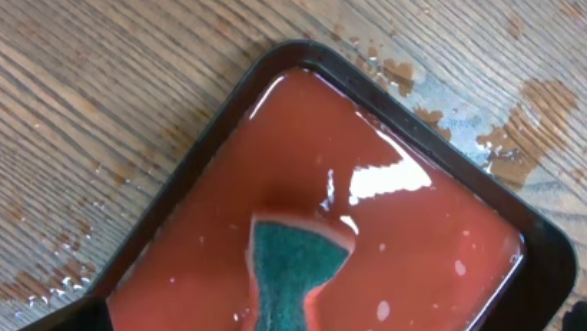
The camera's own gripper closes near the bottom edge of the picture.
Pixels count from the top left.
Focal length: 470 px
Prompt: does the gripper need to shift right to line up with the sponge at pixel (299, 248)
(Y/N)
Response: N

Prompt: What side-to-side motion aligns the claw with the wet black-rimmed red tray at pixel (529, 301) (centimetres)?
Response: 10.4 to the right

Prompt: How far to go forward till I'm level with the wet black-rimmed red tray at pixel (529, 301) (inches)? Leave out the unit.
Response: 4.8

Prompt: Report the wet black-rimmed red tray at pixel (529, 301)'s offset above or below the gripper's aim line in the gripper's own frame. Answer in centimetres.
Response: 10.9 down

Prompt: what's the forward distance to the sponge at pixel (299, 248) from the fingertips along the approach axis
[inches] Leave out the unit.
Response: 4.3

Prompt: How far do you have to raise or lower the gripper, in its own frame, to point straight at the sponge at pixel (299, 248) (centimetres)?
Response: 6.4 down

